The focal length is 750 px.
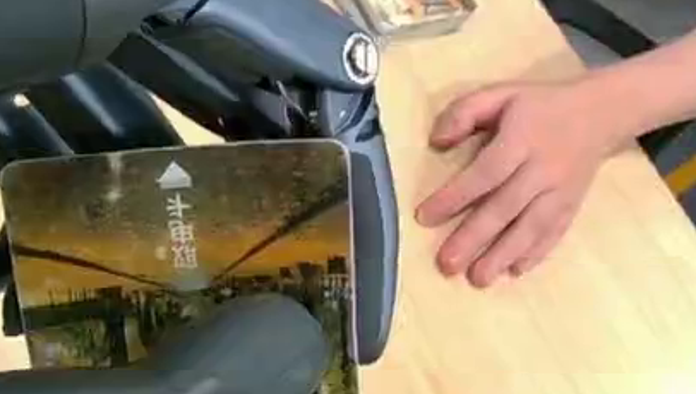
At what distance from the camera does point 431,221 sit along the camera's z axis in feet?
1.32

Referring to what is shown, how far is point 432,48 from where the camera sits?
0.49 meters

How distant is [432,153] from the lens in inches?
17.27

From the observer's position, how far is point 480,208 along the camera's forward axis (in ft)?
1.33

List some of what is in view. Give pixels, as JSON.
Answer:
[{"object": "yellow-brown hotel card", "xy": [179, 218]}]
